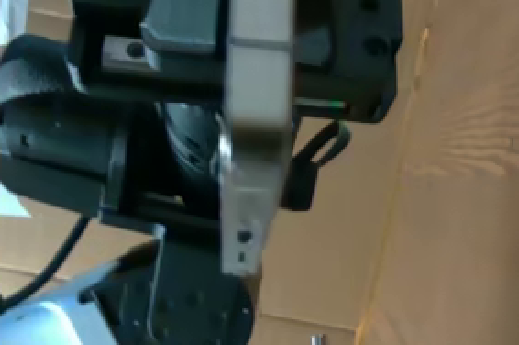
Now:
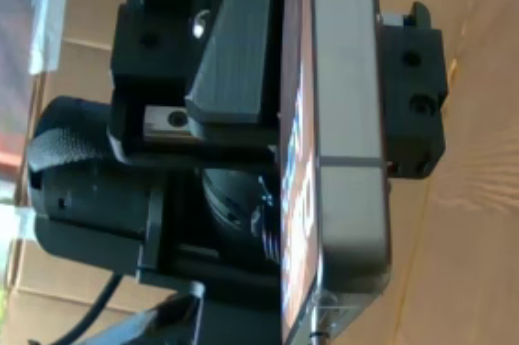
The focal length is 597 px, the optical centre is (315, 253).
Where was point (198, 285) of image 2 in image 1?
[160, 227]
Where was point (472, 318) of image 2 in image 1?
[440, 281]
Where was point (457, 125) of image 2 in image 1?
[429, 93]
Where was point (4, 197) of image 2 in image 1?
out of view
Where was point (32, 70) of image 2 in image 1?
out of view
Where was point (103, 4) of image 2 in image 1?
out of view
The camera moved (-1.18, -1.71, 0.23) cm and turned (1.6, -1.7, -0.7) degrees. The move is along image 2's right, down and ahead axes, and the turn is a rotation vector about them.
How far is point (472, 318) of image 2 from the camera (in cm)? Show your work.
Same point in image 1: (440, 281)
Lens distortion: small
Without the rotation = (440, 281) rotated by (-1.6, 1.7, 0.7) degrees = (458, 300)
Parallax in y = 300 − 318 = -18 px
Pixels from centre = 300 − 253 = 47 px
Depth = (focal length × move down − pixels from centre × move ahead) / parallax = (597 × (-1.71) − 47 × 0.23) / (-18) = (-1020.87 − 10.81) / (-18) = -1031.68 / (-18) = 57.3 cm
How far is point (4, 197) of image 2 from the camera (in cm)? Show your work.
Same point in image 1: out of view, so can't triangulate
Depth ≈ 87.9 cm
